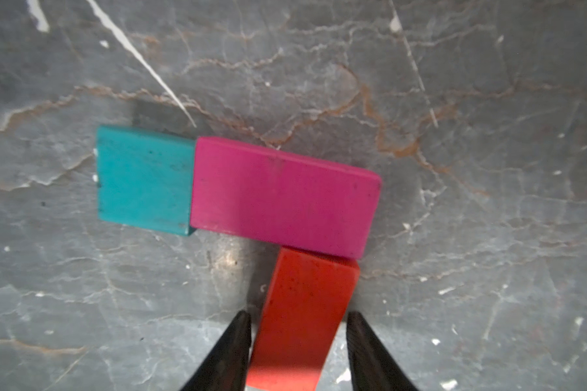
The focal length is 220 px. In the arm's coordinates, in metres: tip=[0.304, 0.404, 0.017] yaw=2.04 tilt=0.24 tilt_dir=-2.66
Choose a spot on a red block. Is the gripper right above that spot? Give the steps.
Red block: at (305, 314)
Spot straight below the gripper: (305, 321)
Error right in the picture ≈ 0.000 m
Error up in the picture ≈ 0.013 m
Picture right, in the arm's axes = (cos(yaw), sin(yaw)) = (cos(2.04), sin(2.04)) = (-0.452, 0.892)
Picture up, in the arm's axes = (-sin(yaw), cos(yaw)) = (-0.892, -0.452)
Move = error right * picture right + error up * picture up = 0.000 * (-0.452, 0.892) + 0.013 * (-0.892, -0.452) = (-0.012, -0.006) m
Target = tip + move = (0.304, 0.404) + (-0.012, -0.006) = (0.292, 0.398) m
Length of the move = sqrt((-0.012)^2 + (-0.006)^2) = 0.013 m
Lined up (within 0.02 m)? 0.013 < 0.02, so yes
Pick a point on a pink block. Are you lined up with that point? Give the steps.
Pink block: at (284, 193)
Spot straight below the gripper: (305, 321)
Error right in the picture ≈ -0.008 m
Error up in the picture ≈ 0.055 m
Picture right, in the arm's axes = (cos(yaw), sin(yaw)) = (cos(2.04), sin(2.04)) = (-0.452, 0.892)
Picture up, in the arm's axes = (-sin(yaw), cos(yaw)) = (-0.892, -0.452)
Move = error right * picture right + error up * picture up = -0.008 * (-0.452, 0.892) + 0.055 * (-0.892, -0.452) = (-0.045, -0.032) m
Target = tip + move = (0.304, 0.404) + (-0.045, -0.032) = (0.259, 0.372) m
Length of the move = sqrt((-0.045)^2 + (-0.032)^2) = 0.055 m
Lined up (within 0.02 m)? 0.055 >= 0.02, so no
